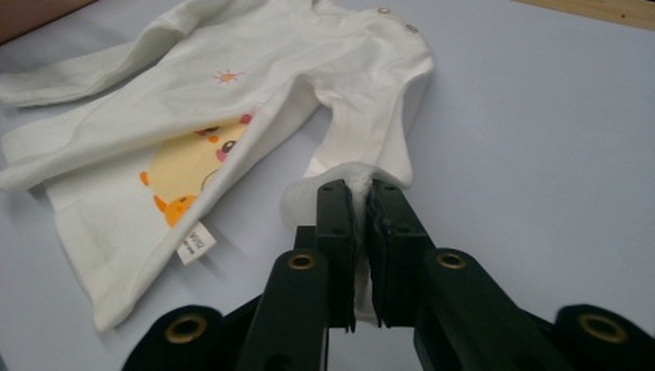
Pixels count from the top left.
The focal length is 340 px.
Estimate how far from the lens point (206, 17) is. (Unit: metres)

about 0.355 metres

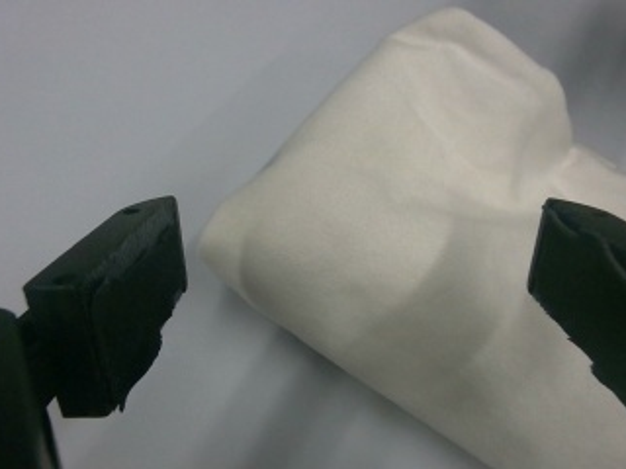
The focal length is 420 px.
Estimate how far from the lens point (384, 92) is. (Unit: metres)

about 0.138 metres

